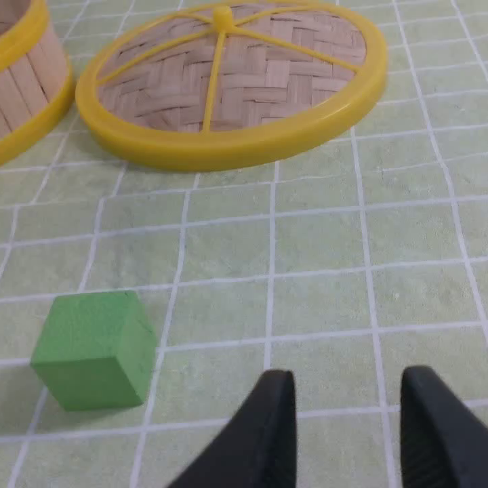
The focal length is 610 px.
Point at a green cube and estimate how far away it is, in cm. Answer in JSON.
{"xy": [95, 349], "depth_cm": 23.5}
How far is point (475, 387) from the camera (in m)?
0.247
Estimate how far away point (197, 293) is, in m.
0.299
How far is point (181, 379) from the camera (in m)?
0.264
